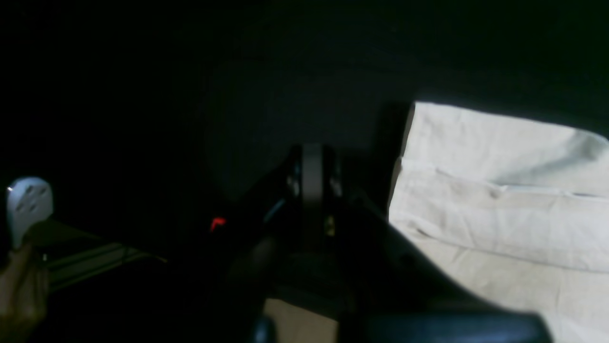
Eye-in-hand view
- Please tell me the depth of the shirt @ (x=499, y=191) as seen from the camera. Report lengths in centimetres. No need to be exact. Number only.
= 19
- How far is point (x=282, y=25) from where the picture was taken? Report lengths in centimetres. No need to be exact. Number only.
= 26
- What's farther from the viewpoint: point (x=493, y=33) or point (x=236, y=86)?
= point (x=236, y=86)
